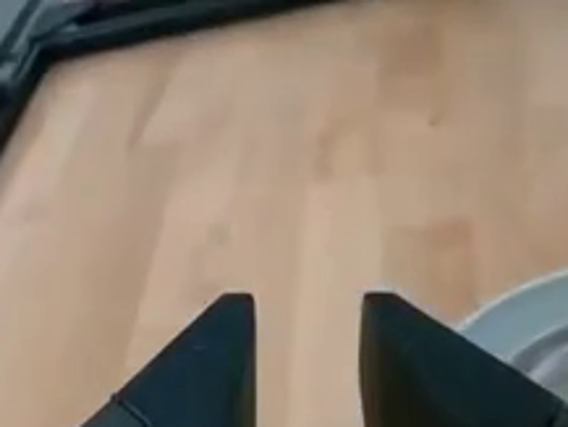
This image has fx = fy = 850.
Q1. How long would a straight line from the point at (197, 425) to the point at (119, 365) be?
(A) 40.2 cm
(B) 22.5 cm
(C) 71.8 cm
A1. A

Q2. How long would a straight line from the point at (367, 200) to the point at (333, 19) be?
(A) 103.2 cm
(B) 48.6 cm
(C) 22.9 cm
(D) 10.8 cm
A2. C

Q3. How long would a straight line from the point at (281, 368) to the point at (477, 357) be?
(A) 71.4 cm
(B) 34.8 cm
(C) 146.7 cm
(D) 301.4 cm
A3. B

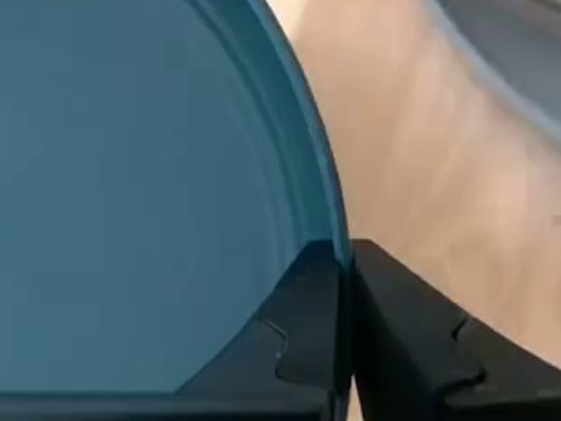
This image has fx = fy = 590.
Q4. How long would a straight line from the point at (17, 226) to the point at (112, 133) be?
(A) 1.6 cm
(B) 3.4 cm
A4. B

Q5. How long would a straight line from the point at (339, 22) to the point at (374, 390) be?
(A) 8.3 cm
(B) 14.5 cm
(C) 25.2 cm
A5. B

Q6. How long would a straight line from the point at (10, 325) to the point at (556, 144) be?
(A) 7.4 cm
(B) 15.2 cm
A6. B

